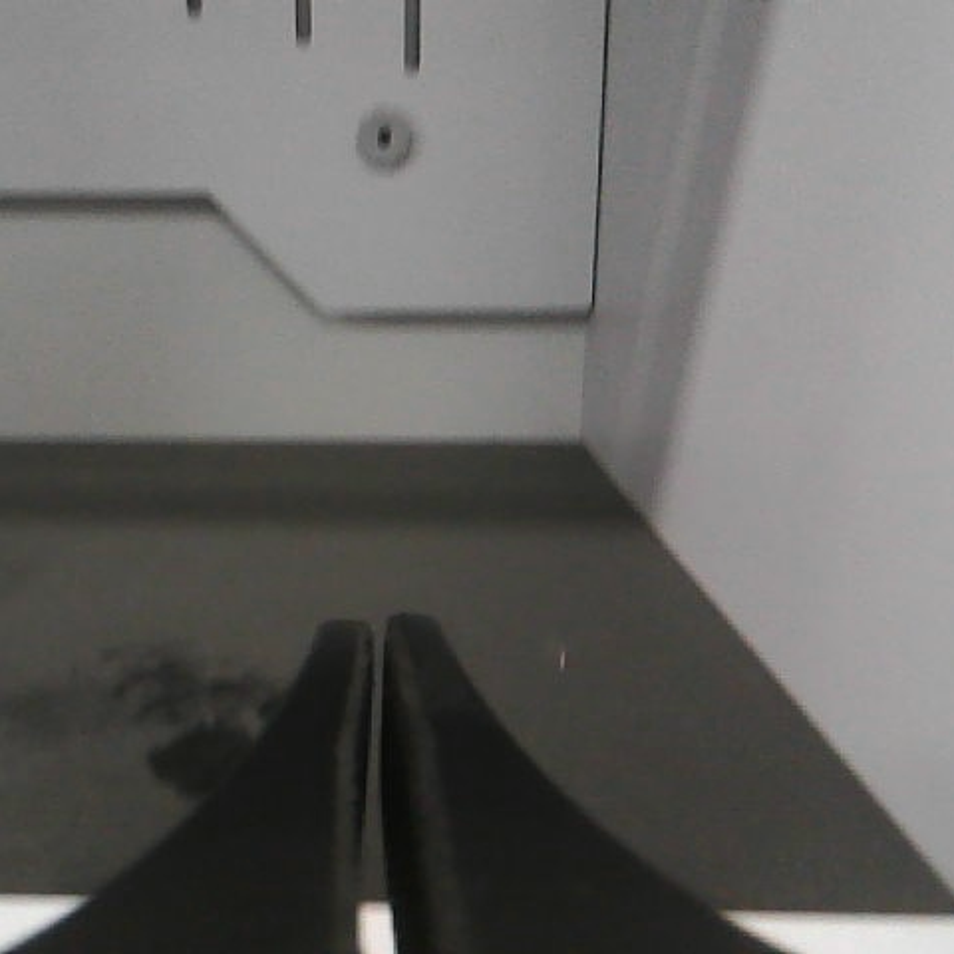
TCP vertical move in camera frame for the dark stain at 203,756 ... down
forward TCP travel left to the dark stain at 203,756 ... 9 inches
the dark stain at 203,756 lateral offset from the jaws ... 3 inches left
